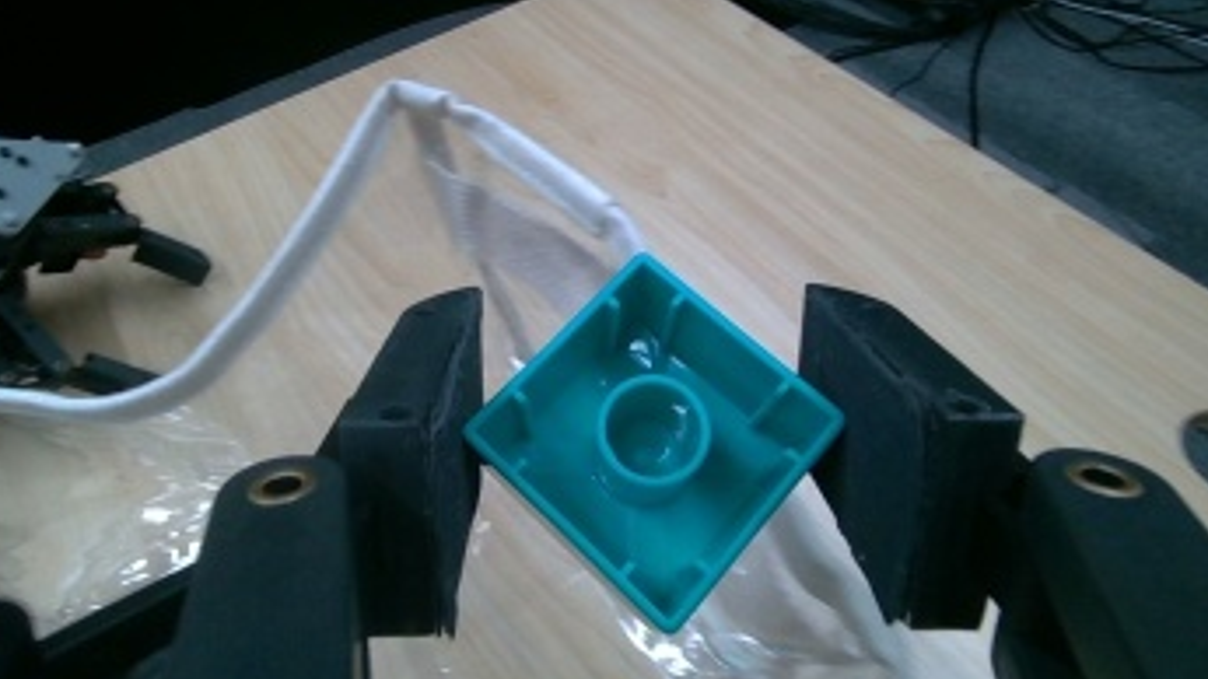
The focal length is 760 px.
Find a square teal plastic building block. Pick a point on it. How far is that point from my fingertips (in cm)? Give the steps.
Where the fingertips would meet: pixel (636, 335), depth ≈ 11.2 cm
Square teal plastic building block: pixel (653, 432), depth ≈ 9.2 cm
Ahead = object depth - fingertip depth = 9.2 - 11.2 = -2.0 cm
Right of the fingertips ≈ 0.0 cm
Down from the fingertips ≈ 1.0 cm
Distance = sqrt(ahead^2 + right^2 + down^2) = sqrt((-2.0)^2 + 0.0^2 + 1.0^2) = 2.2 cm
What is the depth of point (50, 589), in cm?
33.7
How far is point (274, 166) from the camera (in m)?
0.509
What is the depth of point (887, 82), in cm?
155.6
